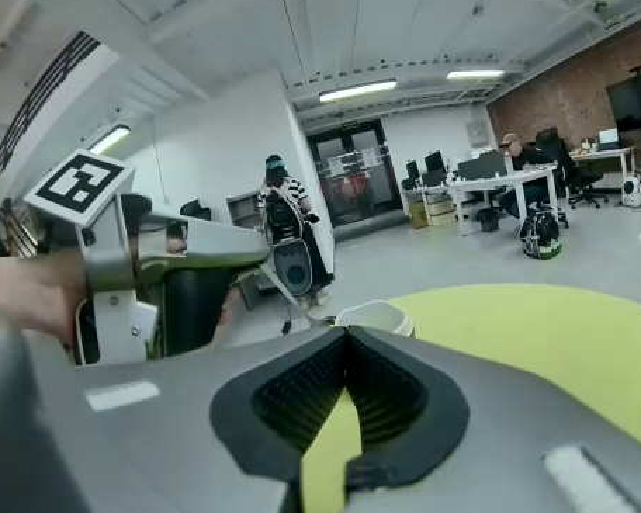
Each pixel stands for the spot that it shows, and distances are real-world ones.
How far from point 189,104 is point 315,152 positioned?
2632mm

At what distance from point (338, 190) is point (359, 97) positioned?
1.919m

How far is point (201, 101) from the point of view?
2.184 metres

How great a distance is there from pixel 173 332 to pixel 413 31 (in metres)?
3.408

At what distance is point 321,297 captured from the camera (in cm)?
206.7

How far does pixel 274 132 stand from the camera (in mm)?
2254

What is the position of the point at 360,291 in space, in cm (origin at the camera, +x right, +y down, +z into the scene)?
(39.3, 35.5, 209.5)

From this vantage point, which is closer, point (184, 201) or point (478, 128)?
point (184, 201)

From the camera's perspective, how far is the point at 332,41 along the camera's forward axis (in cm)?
174.8

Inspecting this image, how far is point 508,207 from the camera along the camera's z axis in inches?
72.97

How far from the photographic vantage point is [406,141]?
12.388 ft

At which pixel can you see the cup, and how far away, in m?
[373, 316], 0.272 m

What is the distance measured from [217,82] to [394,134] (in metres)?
3.411

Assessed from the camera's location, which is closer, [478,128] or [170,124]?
[170,124]

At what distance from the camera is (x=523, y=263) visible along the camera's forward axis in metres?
1.375

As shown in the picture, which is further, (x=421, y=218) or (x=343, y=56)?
(x=421, y=218)

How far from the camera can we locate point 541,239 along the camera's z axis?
4.077ft

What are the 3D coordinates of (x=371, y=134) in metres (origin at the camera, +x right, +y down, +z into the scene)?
(1.071, -2.621, 3.984)
